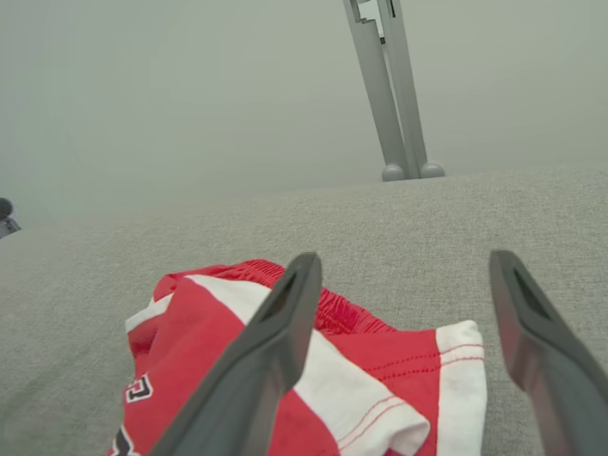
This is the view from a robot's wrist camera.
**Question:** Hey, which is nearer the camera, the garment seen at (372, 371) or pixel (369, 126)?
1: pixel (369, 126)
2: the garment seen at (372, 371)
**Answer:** 2: the garment seen at (372, 371)

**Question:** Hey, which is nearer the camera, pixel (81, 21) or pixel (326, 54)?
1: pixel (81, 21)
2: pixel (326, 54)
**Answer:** 2: pixel (326, 54)

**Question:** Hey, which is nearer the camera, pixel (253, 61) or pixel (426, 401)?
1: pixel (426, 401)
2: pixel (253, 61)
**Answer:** 1: pixel (426, 401)

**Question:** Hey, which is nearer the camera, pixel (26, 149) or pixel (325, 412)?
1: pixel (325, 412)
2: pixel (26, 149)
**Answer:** 1: pixel (325, 412)

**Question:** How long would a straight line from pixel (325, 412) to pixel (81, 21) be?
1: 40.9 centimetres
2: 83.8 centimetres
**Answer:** 2: 83.8 centimetres

